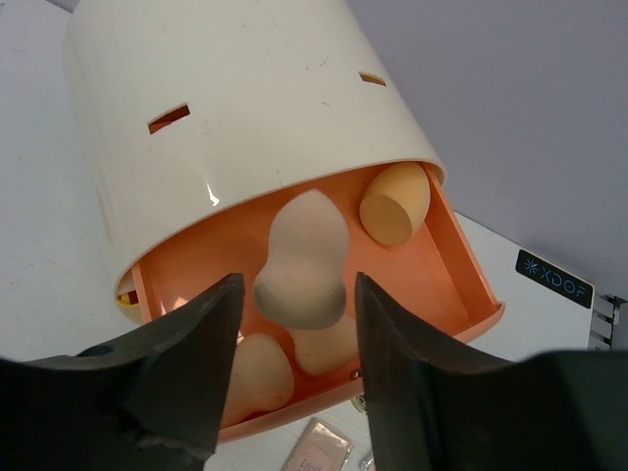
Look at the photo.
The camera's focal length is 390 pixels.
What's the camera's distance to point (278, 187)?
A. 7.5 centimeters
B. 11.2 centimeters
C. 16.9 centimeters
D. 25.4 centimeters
C.
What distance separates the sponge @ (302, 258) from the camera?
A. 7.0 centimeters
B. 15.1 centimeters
B.
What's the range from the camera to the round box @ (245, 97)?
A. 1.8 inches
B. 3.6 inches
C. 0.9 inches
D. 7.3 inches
D.
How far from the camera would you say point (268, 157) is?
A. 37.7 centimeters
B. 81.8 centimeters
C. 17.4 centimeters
C.
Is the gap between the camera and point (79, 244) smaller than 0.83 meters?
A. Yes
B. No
A.
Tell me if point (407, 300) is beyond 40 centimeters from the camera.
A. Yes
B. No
B.
